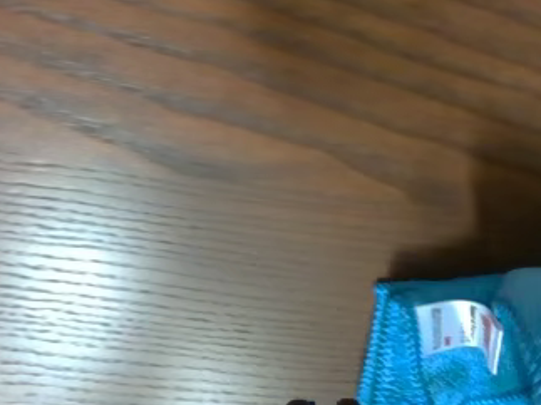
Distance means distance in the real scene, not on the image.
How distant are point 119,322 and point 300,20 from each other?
0.124 m

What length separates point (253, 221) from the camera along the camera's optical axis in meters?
0.196

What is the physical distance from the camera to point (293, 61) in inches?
7.14

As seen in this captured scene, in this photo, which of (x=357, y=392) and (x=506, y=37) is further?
(x=357, y=392)

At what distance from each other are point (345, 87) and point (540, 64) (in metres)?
0.071

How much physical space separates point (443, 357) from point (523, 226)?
0.061 metres

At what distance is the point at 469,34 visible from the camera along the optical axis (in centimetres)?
18.3

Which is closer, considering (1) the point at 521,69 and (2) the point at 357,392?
(1) the point at 521,69

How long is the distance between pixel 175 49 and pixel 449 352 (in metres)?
0.141

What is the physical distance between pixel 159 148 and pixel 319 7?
69 mm

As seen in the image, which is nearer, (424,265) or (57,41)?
(57,41)

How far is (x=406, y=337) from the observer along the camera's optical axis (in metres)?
0.204

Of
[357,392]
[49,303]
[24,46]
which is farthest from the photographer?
[357,392]

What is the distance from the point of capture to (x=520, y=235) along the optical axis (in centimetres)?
20.7

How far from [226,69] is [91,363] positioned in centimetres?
12.0

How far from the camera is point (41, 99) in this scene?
0.587 feet

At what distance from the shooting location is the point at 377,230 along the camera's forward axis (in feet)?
0.660

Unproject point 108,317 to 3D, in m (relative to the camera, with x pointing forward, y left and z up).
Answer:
(0.202, 0.059, -0.042)

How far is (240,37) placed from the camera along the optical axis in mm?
178

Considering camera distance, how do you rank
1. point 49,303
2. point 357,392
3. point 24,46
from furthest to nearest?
1. point 357,392
2. point 49,303
3. point 24,46

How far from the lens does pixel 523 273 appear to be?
7.22 inches

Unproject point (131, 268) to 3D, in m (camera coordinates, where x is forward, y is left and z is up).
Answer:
(0.197, 0.049, -0.024)

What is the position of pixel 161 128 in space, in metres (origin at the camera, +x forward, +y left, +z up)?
(0.184, 0.035, 0.024)
